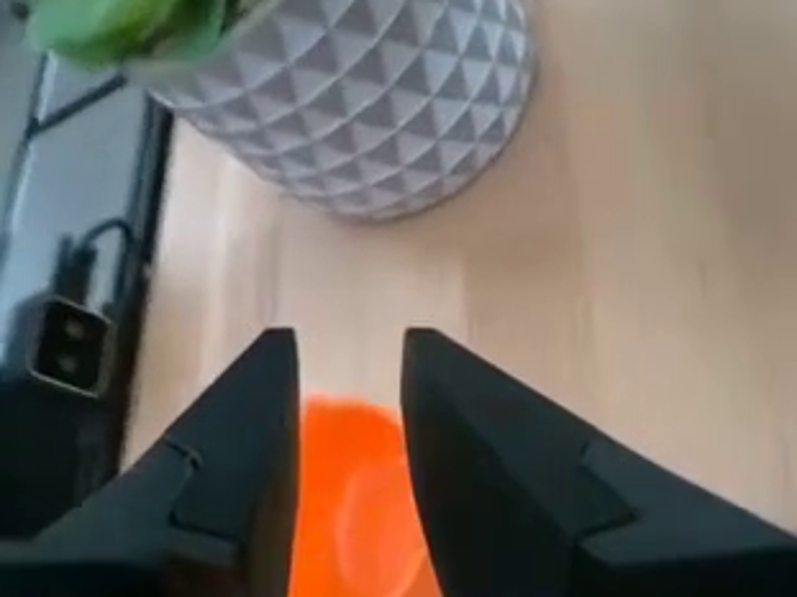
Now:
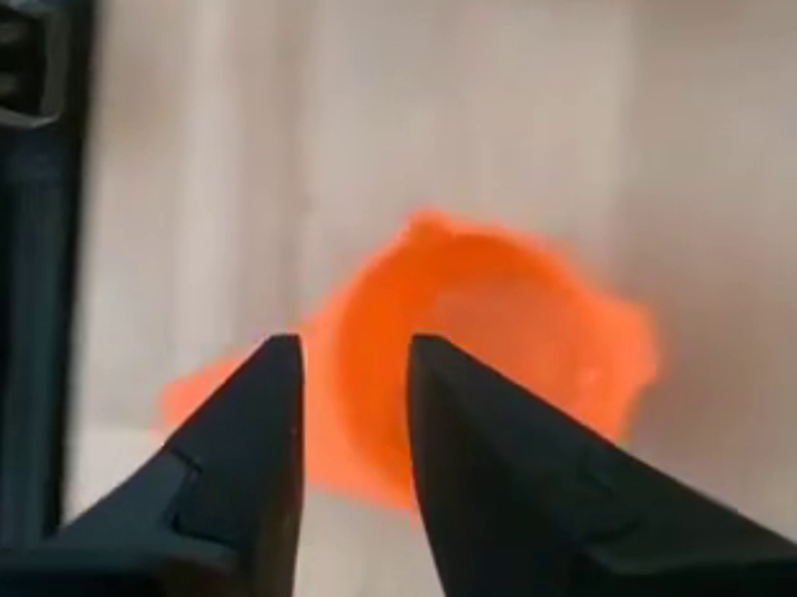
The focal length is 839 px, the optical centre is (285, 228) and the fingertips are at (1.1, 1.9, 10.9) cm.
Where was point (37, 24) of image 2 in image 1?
[99, 324]
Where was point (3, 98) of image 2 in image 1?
[70, 376]
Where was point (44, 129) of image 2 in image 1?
[100, 402]
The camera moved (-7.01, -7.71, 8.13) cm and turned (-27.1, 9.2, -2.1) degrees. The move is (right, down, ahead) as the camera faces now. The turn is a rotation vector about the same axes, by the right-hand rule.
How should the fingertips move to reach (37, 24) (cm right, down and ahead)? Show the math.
Same point in image 1: (99, 324)
Lens distortion: small
Corrected for the turn = (99, 324) rotated by (27.1, -9.2, 2.1) degrees = (-65, -105)
Parallax in y = -105 − 24 = -129 px
Pixels from centre = -105 − 228 = -333 px
Depth = (focal length × move down − pixels from centre × move ahead) ÷ parallax = (839 × (-7.71) − (-333) × 8.13) ÷ (-129) = (-6468.69 − (-2707.29)) ÷ (-129) = -3761.4 ÷ (-129) = 29.2 cm
Right of the camera = (x − centre x) × depth ÷ focal length = (37 − 285) × 29.2 ÷ 839 = -8.6 cm
Down from the camera = (y − centre y) × depth ÷ focal length = (24 − 228) × 29.2 ÷ 839 = -7.1 cm
From the fingertips = (right, down, depth) − fingertips = (-8.6, -7.1, 29.2) − (1.1, 1.9, 10.9) = (-9.7, -9.0, 18.3) cm
Between the fingers? no
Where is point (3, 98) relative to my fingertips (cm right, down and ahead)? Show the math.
Same point in image 1: (70, 376)
Lens distortion: small
Corrected for the turn = (70, 376) rotated by (27.1, -9.2, 2.1) degrees = (-92, -46)
Parallax in y = -46 − 98 = -144 px
Pixels from centre = -46 − 228 = -274 px
Depth = (focal length × move down − pixels from centre × move ahead) ÷ parallax = (839 × (-7.71) − (-274) × 8.13) ÷ (-144) = (-6468.69 − (-2227.62)) ÷ (-144) = -4241.07 ÷ (-144) = 29.5 cm
Right of the camera = (x − centre x) × depth ÷ focal length = (3 − 285) × 29.5 ÷ 839 = -9.9 cm
Down from the camera = (y − centre y) × depth ÷ focal length = (98 − 228) × 29.5 ÷ 839 = -4.6 cm
From the fingertips = (right, down, depth) − fingertips = (-9.9, -4.6, 29.5) − (1.1, 1.9, 10.9) = (-11.0, -6.5, 18.6) cm
Between the fingers? no
